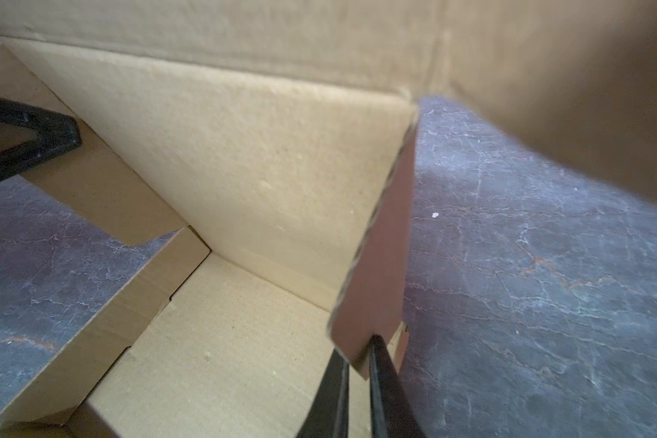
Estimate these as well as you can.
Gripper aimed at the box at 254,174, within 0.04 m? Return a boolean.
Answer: false
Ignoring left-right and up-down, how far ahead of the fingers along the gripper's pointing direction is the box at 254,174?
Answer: 3.1 cm
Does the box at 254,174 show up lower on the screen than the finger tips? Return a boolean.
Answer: false
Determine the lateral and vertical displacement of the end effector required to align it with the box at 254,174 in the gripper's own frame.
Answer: 3.8 cm left, 5.4 cm up
